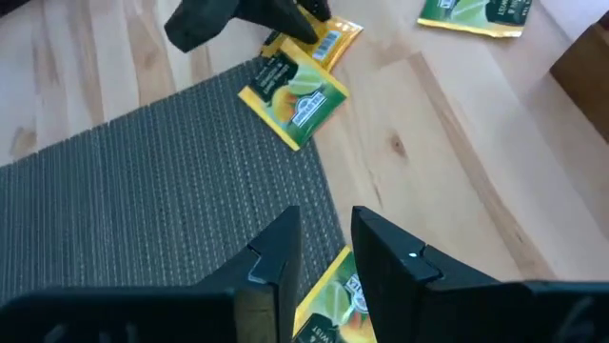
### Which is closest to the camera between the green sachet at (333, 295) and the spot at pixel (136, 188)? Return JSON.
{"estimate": "green sachet at (333, 295)"}

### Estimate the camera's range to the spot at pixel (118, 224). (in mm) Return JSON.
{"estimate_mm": 285}

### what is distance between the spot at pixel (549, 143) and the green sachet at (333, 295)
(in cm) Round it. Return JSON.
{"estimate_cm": 18}

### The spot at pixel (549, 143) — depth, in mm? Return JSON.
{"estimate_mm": 211}

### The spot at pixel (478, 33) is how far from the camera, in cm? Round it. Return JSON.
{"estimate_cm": 24}

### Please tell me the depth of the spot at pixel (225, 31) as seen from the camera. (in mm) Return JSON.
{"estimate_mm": 307}

